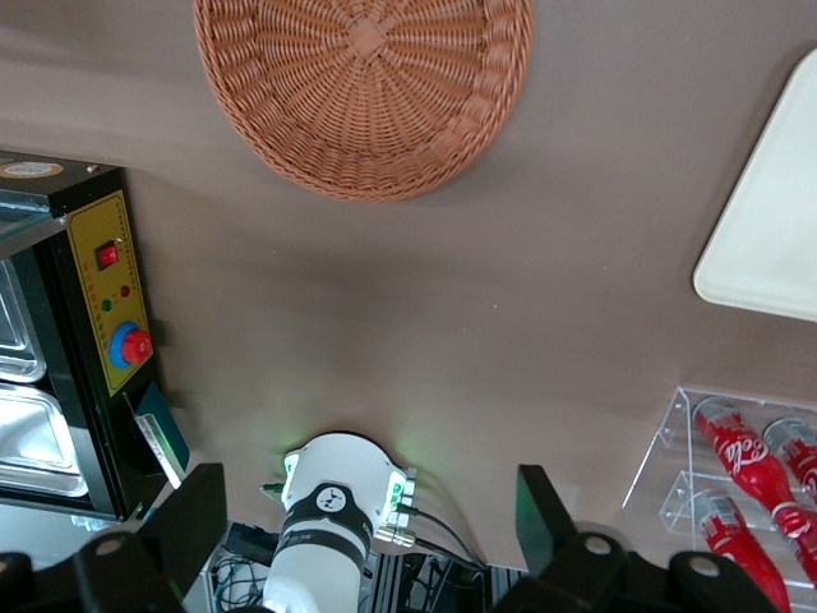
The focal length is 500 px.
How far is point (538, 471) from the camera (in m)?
0.140
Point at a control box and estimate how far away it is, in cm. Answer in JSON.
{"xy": [100, 332], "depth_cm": 55.9}
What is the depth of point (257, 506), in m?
0.853
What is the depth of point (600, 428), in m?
0.688
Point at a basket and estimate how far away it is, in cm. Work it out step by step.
Location: (367, 90)
Edges: (217, 100), (516, 100)
Size in the image = 516 - 217 = 299 px
True size ~ 27.6 cm
Distance = focal length * true size / size in the image = 500 * 27.6 / 299 = 46.2 cm
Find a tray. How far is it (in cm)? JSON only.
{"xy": [767, 243], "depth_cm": 53.2}
